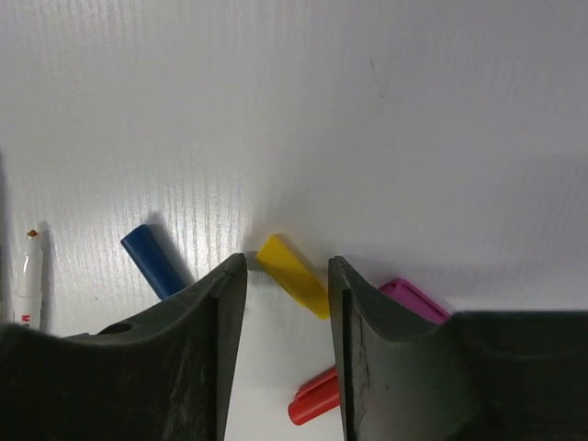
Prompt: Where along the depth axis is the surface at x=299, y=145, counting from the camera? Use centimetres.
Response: 13.5 centimetres.

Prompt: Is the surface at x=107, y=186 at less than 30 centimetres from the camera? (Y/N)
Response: Y.

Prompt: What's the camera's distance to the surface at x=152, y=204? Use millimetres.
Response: 146 millimetres.

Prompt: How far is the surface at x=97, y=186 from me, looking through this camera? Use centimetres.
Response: 14.4 centimetres.

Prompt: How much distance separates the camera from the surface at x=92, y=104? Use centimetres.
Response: 13.4 centimetres.

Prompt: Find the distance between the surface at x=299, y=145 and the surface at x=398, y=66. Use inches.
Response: 1.7 inches.

